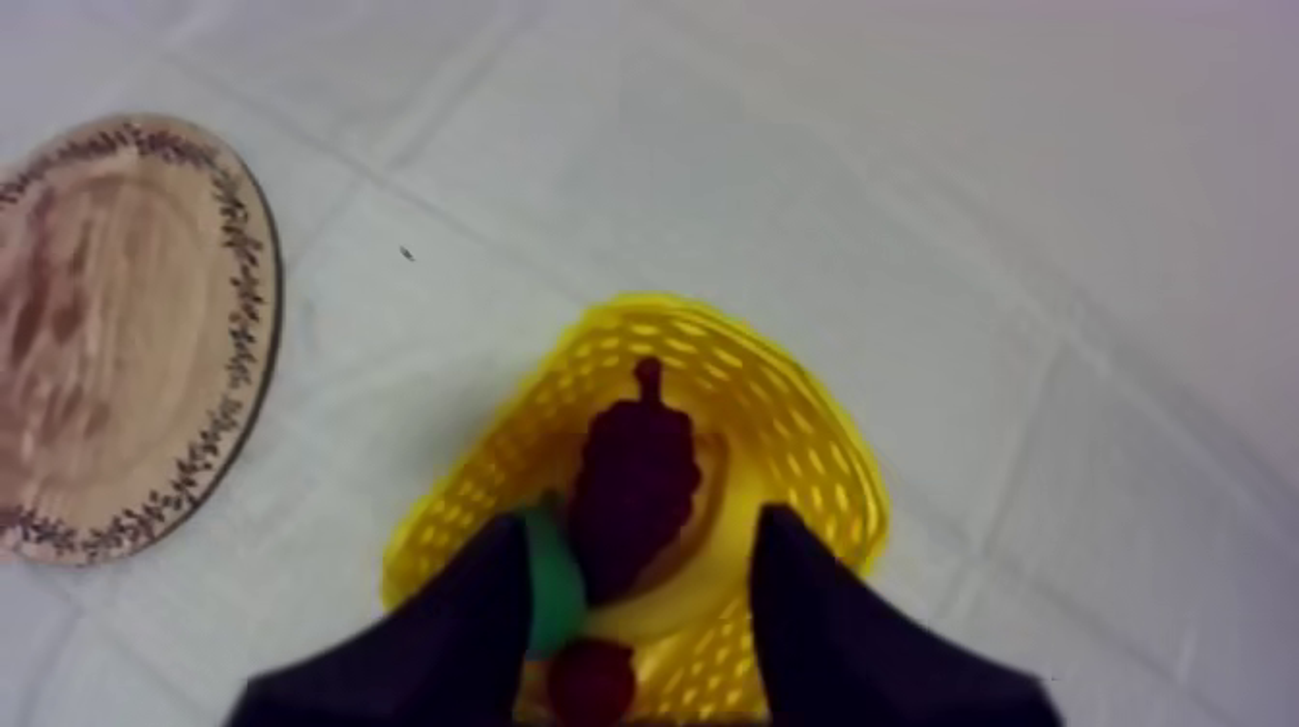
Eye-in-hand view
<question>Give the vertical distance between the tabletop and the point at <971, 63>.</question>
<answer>10.1 centimeters</answer>
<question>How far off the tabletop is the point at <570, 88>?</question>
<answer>0.0 centimeters</answer>
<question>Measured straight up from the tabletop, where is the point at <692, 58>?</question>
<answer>0.0 centimeters</answer>
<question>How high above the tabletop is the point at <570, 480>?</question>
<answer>1.8 centimeters</answer>
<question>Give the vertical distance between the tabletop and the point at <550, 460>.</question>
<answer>2.0 centimeters</answer>
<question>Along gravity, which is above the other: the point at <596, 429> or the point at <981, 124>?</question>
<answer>The point at <981, 124></answer>
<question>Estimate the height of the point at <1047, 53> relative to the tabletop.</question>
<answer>14.1 centimeters</answer>
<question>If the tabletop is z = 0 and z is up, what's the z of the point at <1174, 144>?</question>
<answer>15.0 centimeters</answer>
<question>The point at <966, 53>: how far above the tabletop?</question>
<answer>10.5 centimeters</answer>
